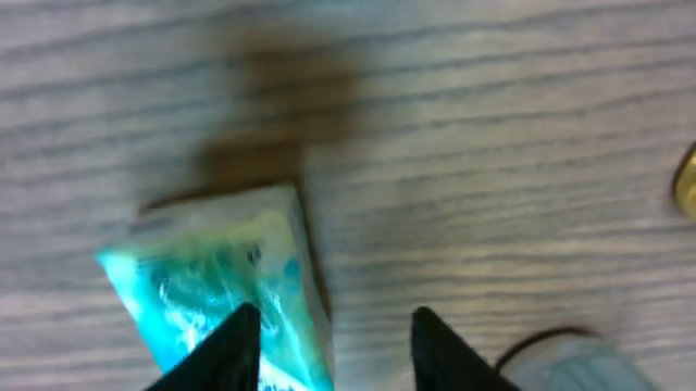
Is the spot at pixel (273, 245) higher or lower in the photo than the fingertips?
Higher.
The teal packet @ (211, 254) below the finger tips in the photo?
No.
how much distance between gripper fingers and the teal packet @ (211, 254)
Around 1.6 inches.
